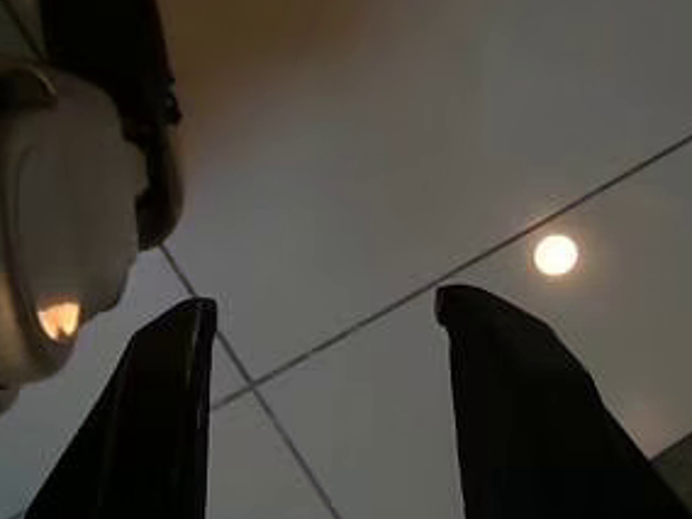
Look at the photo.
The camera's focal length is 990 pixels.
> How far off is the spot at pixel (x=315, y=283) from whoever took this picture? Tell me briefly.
602 mm, roughly.
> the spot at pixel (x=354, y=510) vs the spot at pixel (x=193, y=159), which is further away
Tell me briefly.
the spot at pixel (x=354, y=510)
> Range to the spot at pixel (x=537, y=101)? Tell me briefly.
About 592 mm from the camera.
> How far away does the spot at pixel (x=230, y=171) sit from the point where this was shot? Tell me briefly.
Depth: 570 mm.
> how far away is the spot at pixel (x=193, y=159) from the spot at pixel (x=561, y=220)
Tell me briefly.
Around 227 mm, point to point.
